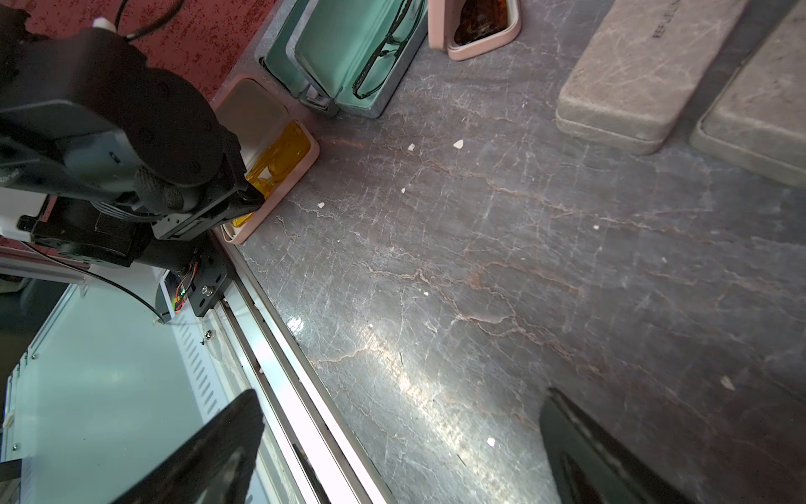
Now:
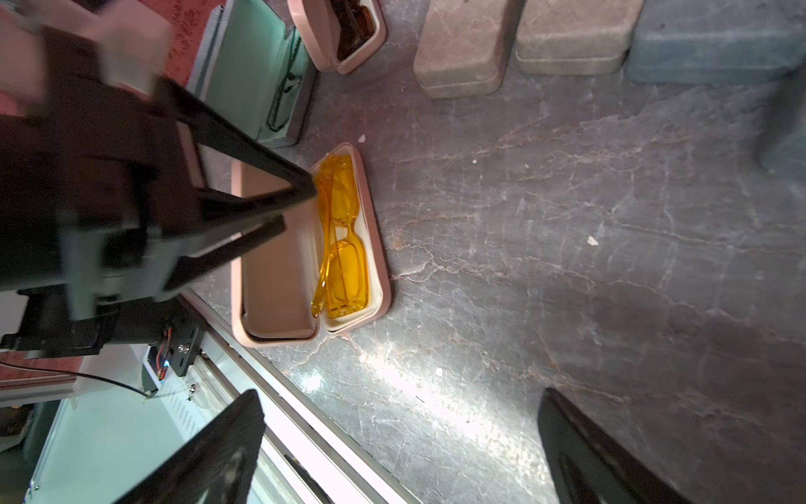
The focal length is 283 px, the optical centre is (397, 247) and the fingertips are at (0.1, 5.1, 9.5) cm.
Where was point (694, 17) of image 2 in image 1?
out of view
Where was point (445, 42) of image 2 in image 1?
[613, 79]
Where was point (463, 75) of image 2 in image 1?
[622, 126]
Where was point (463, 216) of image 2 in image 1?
[564, 284]
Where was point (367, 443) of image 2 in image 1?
[389, 477]
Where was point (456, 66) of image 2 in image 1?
[620, 114]
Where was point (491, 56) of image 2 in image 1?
[672, 120]
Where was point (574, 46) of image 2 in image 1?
[795, 150]
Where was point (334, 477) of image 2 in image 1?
[340, 488]
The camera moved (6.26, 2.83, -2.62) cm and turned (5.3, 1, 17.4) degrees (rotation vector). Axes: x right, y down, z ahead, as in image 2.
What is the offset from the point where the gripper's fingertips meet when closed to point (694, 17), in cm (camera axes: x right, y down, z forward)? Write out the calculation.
In image 1: out of view, so can't triangulate
Depth by eye ≈ 13.8 cm
Right of the camera ≈ 14.6 cm
Down from the camera ≈ -10.5 cm
Offset = (right, down, depth) − fingertips = (14.6, -10.5, 13.8) − (0.1, 5.1, 9.5) = (14.5, -15.6, 4.3) cm
If I closed now, would that point be between the fingertips? no
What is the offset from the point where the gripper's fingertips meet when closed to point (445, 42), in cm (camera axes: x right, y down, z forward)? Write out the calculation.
In image 1: (613, 79)
Lens distortion: small
Corrected for the turn = (613, 79) rotated by (-5.3, -1, -17.4) degrees = (542, 63)
Parallax in x = 542 − 445 = 97 px
Pixels from centre = 542 − 397 = 145 px
Depth = (focal length × move right − pixels from centre × move ahead) ÷ parallax = (283 × 6.26 − 145 × (-2.62)) ÷ 97 = (1771.58 − (-379.9)) ÷ 97 = 2151.48 ÷ 97 = 22.2 cm
Right of the camera ≈ 3.8 cm
Down from the camera ≈ -15.0 cm
Offset = (right, down, depth) − fingertips = (3.8, -15.0, 22.2) − (0.1, 5.1, 9.5) = (3.7, -20.1, 12.7) cm
If I closed now, would that point be between the fingertips? no
